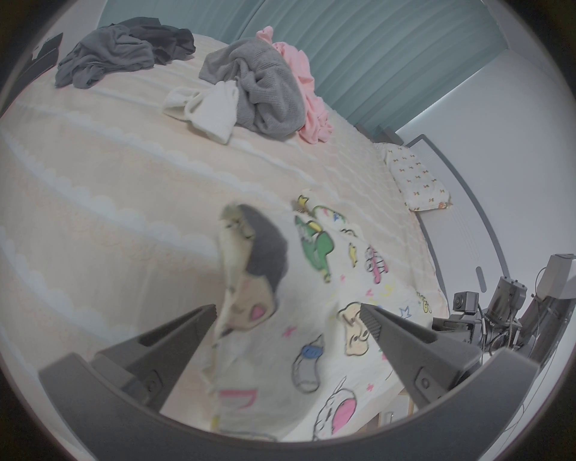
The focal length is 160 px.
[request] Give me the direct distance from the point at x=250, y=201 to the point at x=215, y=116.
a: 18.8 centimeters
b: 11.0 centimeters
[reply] b
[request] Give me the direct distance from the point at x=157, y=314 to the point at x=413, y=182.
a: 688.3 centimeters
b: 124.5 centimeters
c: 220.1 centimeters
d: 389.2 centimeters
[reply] b
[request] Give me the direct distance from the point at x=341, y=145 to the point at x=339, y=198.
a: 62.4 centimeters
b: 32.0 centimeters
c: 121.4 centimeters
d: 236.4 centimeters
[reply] b
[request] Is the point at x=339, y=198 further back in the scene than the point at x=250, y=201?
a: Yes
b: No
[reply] a
